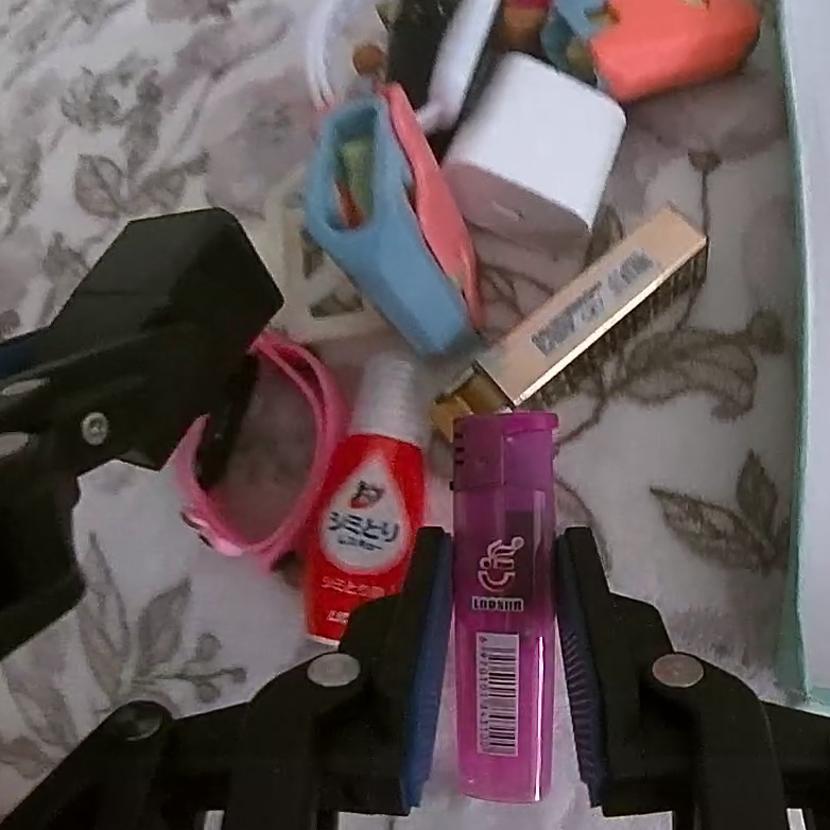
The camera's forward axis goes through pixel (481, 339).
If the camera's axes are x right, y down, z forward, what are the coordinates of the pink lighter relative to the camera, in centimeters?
(0.2, 1.4, 11.5)
